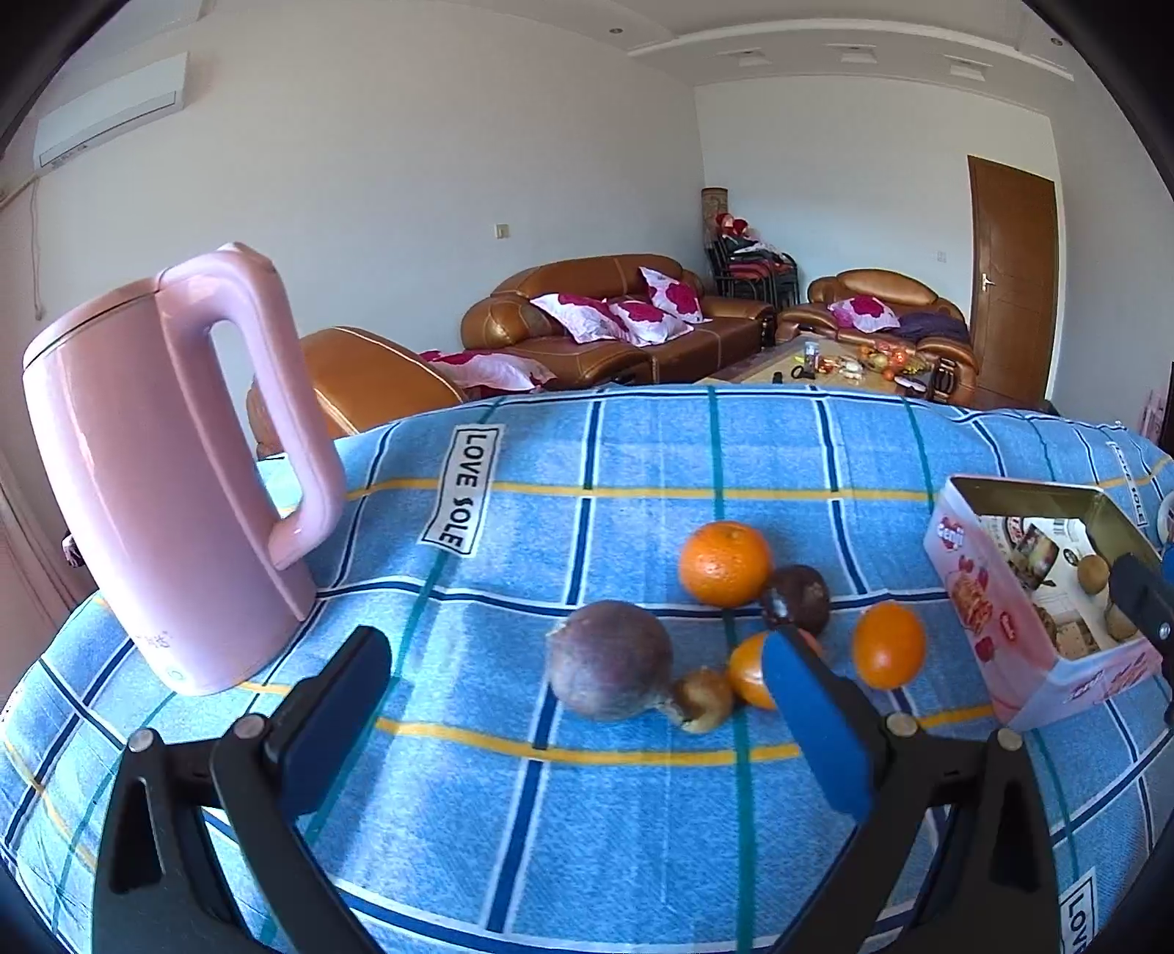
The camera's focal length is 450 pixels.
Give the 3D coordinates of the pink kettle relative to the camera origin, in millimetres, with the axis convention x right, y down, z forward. (-190, 25, 160)
